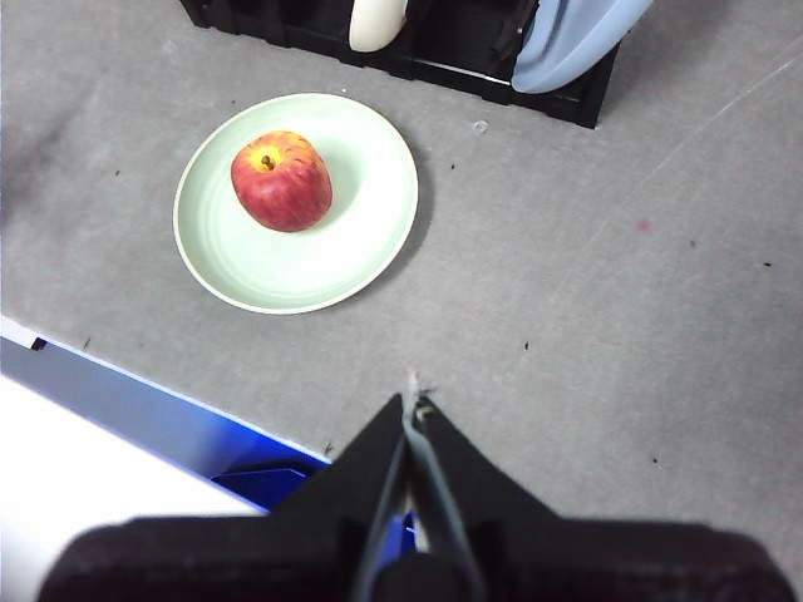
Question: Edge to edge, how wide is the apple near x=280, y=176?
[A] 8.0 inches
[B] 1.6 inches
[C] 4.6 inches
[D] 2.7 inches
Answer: D

